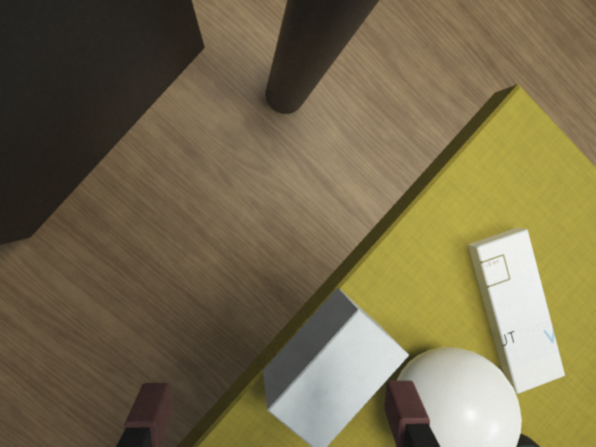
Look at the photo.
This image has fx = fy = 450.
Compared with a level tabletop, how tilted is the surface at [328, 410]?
0 degrees

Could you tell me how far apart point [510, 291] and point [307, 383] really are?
13.7 cm

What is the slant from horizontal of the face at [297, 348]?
90 degrees

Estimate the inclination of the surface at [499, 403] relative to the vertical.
54 degrees

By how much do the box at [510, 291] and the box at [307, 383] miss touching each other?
6.7 cm

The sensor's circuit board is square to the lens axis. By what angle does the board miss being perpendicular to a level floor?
82 degrees

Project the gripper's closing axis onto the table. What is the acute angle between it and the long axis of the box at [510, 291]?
72 degrees

